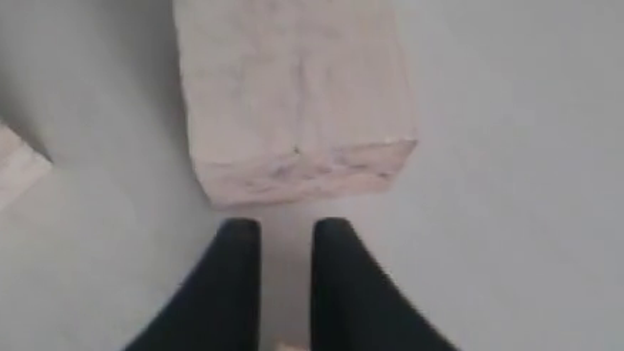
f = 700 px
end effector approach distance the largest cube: 0.113m
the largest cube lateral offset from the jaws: 0.003m right
